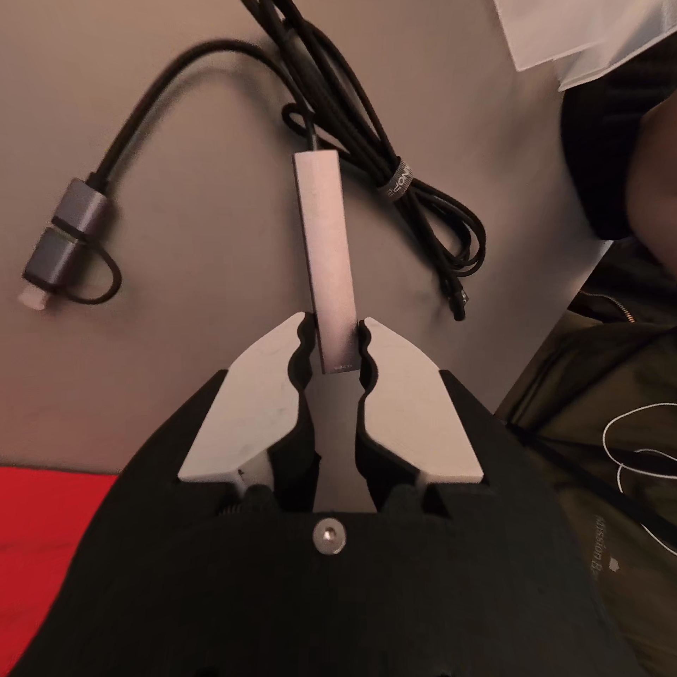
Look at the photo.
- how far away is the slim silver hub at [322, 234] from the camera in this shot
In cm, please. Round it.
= 13
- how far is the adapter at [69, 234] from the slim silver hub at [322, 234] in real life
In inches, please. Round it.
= 4
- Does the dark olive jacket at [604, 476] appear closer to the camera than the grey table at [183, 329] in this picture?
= No
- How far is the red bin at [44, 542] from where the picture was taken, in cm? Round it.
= 12
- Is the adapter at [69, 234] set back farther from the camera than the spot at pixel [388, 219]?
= No
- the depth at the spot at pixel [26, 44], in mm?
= 107
